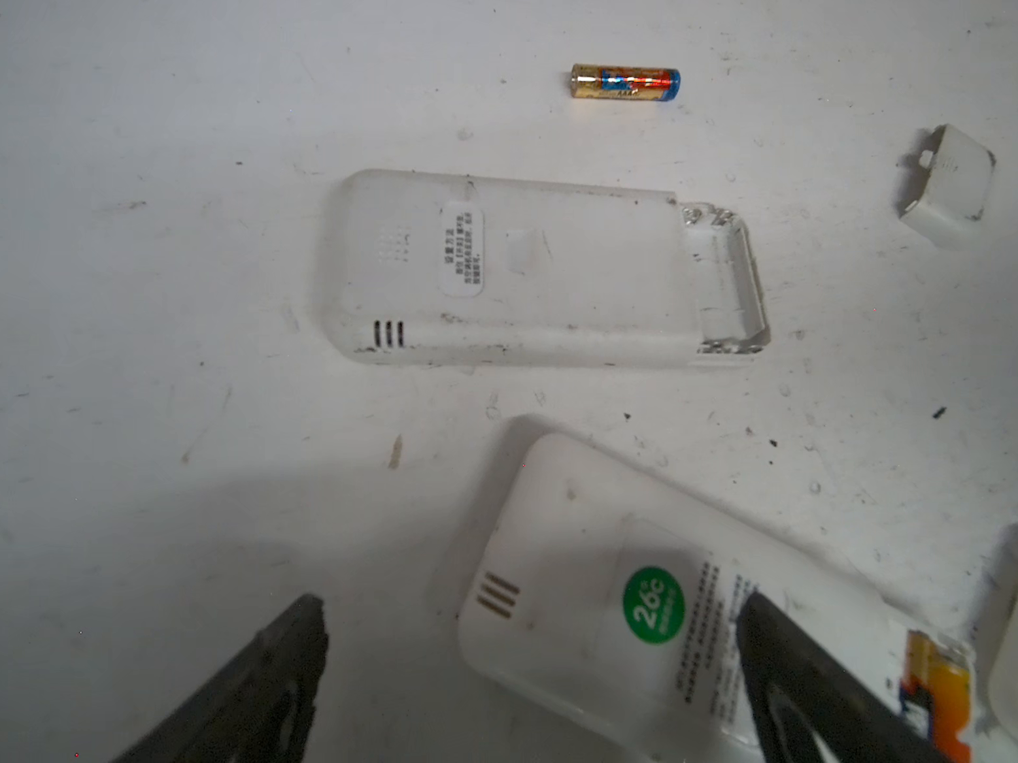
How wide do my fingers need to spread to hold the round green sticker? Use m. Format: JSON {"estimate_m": 0.014}
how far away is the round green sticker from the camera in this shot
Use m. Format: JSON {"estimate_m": 0.102}
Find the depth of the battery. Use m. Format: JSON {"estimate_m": 0.164}
